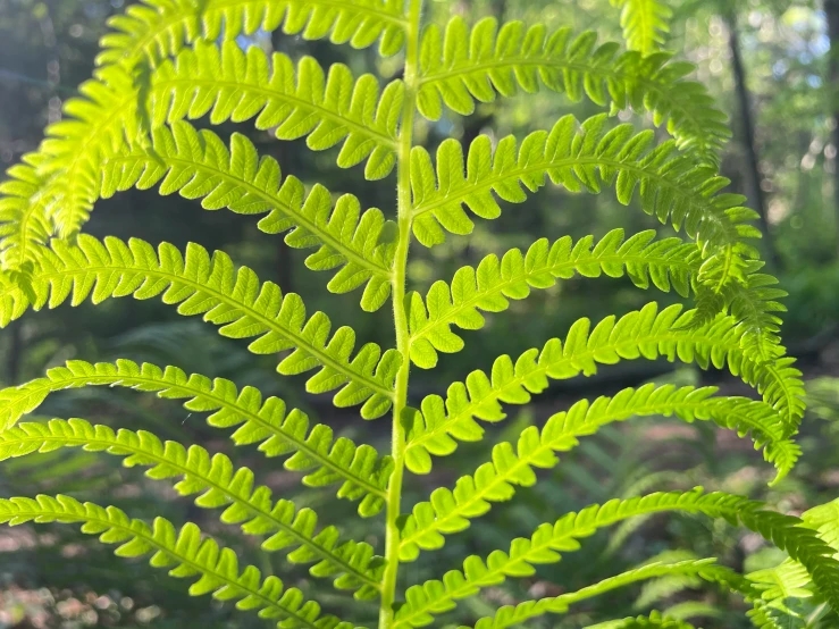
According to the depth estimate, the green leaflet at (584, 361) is 23.6 centimetres from the camera.
